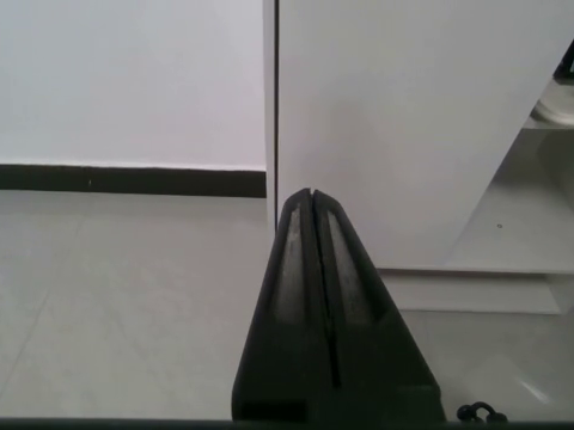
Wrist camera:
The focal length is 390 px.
camera range to the spot at (464, 24) = 11.5 inches
camera range to the white slippers at (569, 110) = 16.1 inches
camera range to the spot at (193, 24) = 21.3 inches
camera range to the spot at (194, 276) = 25.9 inches
camera range to the spot at (184, 158) = 27.8 inches
